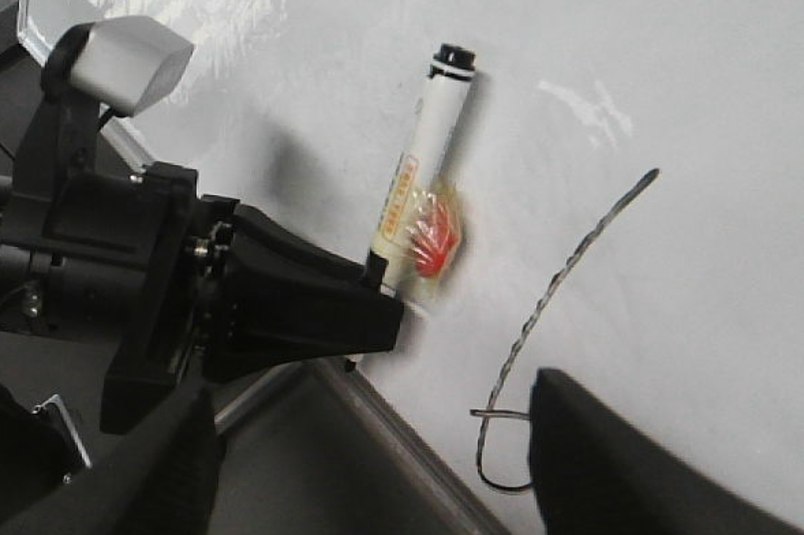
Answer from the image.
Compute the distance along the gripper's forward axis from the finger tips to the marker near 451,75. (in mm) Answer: Approx. 151 mm.
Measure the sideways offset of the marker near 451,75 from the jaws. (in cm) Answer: Maybe 3.0 cm to the right.
